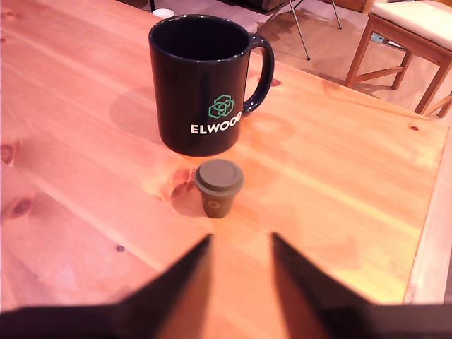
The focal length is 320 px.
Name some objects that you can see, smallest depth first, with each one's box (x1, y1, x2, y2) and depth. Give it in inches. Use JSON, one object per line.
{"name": "miniature brown coffee cup", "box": [194, 159, 244, 218], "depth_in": 8.9}
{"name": "dark blue mug", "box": [149, 15, 275, 156], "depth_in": 9.0}
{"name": "wooden chair", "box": [345, 1, 452, 114], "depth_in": 47.7}

